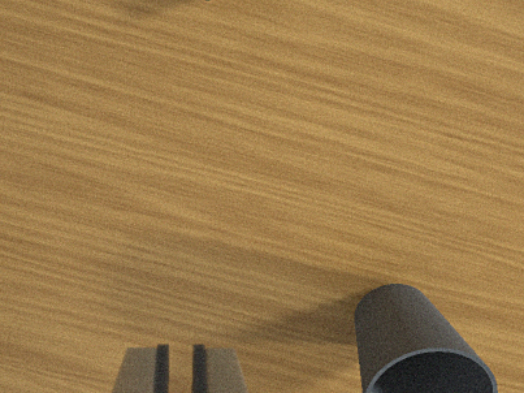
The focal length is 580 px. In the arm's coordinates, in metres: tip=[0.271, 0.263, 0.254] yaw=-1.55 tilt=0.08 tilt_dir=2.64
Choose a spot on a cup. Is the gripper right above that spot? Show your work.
Cup: pixel (410, 331)
Spot straight below the gripper: (203, 49)
Offset right in the picture ~ 0.146 m
Offset up in the picture ~ -0.174 m
Picture right, in the arm's axes = (cos(yaw), sin(yaw)) = (cos(-1.55), sin(-1.55)) = (0.021, -1.000)
Picture up, in the arm's axes = (-sin(yaw), cos(yaw)) = (1.000, 0.021)
Move = offset right * picture right + offset up * picture up = 0.146 * (0.021, -1.000) + (-0.174) * (1.000, 0.021) = (-0.171, -0.150) m
Target = tip + move = (0.271, 0.263) + (-0.171, -0.150) = (0.100, 0.113) m
Distance to move = sqrt((-0.171)**2 + (-0.150)**2) = 0.227 m
Lined up (within 0.02 m)? 0.227 >= 0.02, so no
